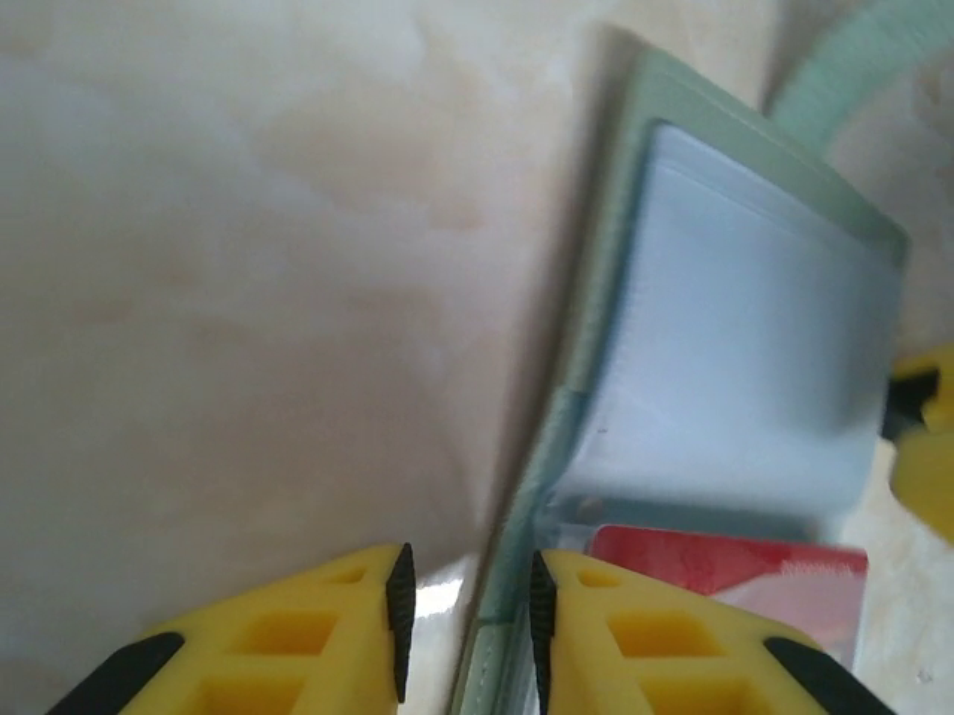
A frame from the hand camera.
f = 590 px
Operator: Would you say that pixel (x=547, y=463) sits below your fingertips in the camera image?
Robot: No.
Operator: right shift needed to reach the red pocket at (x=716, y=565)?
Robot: yes
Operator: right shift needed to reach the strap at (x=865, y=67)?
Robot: yes
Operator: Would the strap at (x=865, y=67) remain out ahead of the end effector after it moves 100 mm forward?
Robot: no
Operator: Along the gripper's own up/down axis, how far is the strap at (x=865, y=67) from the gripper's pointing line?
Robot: Jog 74 mm up.
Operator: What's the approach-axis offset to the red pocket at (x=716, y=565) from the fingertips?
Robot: Roughly 14 mm.
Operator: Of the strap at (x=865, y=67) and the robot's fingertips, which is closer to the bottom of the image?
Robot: The robot's fingertips are closer to the bottom edge than the strap at (x=865, y=67).
